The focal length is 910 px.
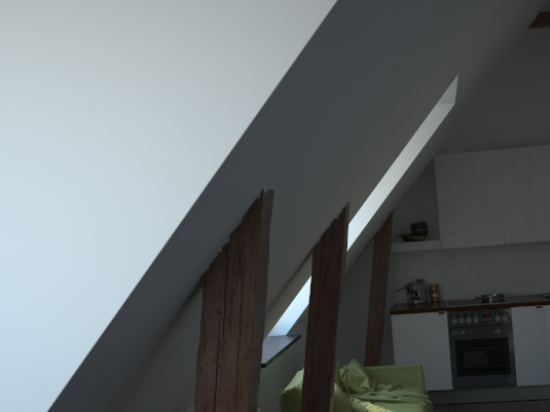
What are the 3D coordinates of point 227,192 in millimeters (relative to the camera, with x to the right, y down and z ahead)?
(-107, -30, 2075)

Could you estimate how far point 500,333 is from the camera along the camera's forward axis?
8.33 m

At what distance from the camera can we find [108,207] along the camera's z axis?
1.91 meters

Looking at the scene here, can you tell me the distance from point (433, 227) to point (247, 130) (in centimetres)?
751

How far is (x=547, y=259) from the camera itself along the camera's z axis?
8.97 meters

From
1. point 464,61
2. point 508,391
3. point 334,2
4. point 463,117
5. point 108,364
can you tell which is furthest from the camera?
point 463,117

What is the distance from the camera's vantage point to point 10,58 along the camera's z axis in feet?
6.40

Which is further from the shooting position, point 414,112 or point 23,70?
point 414,112

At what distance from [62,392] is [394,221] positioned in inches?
296

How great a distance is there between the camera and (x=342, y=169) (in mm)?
3557

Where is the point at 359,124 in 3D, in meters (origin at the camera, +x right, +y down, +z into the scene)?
(0.29, -0.28, 3.18)

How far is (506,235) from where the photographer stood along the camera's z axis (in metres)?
8.61

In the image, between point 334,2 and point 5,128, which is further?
point 5,128

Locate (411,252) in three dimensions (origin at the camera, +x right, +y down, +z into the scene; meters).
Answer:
(1.39, 0.47, 9.22)

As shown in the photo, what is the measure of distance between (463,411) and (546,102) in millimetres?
3185

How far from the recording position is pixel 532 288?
900cm

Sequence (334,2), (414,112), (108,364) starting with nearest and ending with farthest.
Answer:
(334,2)
(108,364)
(414,112)

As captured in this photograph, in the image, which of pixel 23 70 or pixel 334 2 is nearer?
pixel 334 2

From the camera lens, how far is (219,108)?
1.87 metres

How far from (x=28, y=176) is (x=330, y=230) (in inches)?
105

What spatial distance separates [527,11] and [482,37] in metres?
2.25

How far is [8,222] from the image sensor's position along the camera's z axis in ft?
6.40

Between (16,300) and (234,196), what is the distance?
0.55 meters
